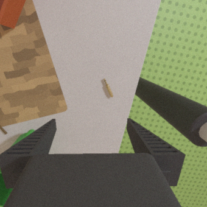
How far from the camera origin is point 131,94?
0.292m

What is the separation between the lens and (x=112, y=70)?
0.268 m

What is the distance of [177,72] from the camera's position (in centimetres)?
119.8

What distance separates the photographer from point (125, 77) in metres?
0.277

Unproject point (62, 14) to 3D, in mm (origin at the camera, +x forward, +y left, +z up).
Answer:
(221, 73, 159)

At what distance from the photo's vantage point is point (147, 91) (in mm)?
534

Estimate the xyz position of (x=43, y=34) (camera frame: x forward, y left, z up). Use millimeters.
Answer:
(228, 109, 127)

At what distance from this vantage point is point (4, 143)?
29.7 cm

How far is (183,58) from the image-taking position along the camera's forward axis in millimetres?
1160

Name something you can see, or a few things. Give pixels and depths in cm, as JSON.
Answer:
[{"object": "plug", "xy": [108, 88], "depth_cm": 27.4}]

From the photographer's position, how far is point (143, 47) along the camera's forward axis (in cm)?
26.0
